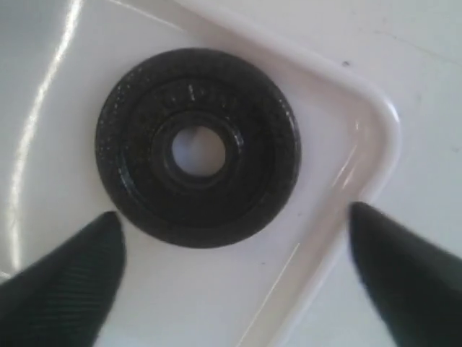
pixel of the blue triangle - Not in view
